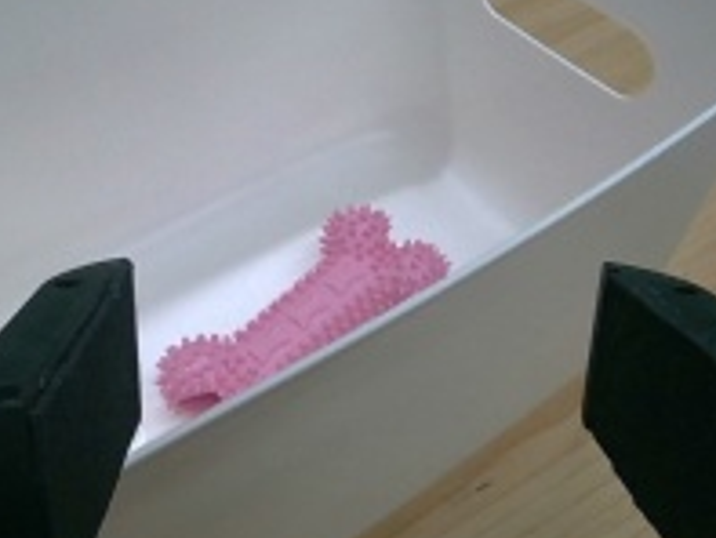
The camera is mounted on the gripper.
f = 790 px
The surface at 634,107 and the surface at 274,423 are 19.5cm apart.
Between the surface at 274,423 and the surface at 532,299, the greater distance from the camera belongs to the surface at 532,299.
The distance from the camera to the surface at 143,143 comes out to 31.8cm.
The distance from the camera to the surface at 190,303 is 32.9cm.
